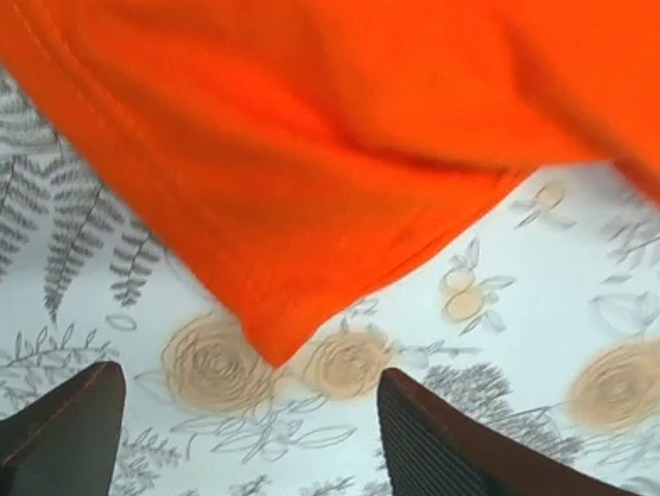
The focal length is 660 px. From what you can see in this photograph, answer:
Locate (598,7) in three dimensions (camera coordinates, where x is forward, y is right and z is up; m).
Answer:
(0.175, 0.065, 0.058)

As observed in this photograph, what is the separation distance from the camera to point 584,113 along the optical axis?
0.181 m

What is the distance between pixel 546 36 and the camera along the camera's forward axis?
0.573 ft

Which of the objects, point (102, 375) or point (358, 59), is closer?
point (102, 375)

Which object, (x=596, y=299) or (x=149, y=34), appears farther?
(x=596, y=299)

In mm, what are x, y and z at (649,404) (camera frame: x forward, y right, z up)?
(257, 118, -59)

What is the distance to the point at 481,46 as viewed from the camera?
0.172 metres

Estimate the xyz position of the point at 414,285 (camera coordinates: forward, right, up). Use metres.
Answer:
(0.213, 0.026, -0.012)

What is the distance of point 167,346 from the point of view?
0.663 feet

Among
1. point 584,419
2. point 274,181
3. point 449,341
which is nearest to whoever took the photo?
point 274,181

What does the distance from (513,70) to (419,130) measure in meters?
0.028

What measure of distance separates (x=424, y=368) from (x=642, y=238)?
80 mm

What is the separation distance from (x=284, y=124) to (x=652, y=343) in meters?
0.159

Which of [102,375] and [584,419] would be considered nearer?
[102,375]

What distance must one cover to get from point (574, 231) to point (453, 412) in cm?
12.3

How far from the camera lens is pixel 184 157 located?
0.172m

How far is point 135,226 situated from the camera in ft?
0.603

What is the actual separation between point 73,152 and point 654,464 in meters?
0.248

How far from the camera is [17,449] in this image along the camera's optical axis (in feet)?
0.285

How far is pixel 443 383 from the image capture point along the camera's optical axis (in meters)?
0.232

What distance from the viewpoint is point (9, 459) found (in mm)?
83

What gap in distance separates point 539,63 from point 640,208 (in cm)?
6.9

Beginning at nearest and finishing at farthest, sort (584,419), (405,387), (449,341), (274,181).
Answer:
(405,387) → (274,181) → (449,341) → (584,419)
